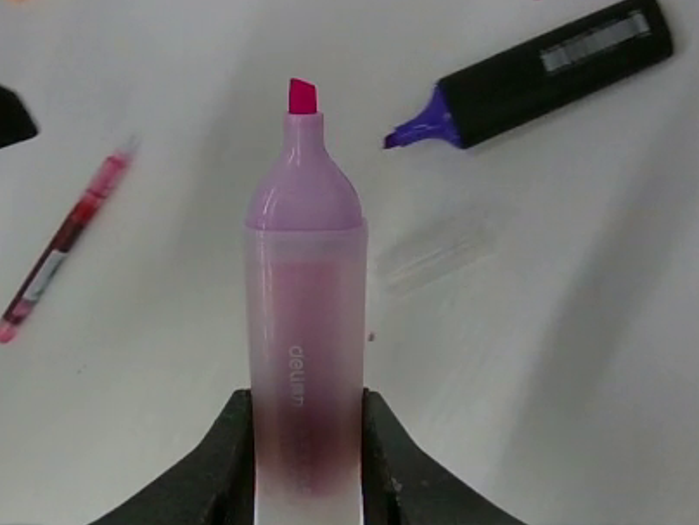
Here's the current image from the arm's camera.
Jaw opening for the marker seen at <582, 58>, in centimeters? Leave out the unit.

2.6

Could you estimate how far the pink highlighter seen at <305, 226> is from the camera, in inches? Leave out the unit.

4.7

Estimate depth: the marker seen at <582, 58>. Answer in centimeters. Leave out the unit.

22.0

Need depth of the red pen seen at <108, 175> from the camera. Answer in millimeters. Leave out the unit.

316

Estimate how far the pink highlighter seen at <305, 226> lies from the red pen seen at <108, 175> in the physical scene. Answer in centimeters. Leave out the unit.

22.4

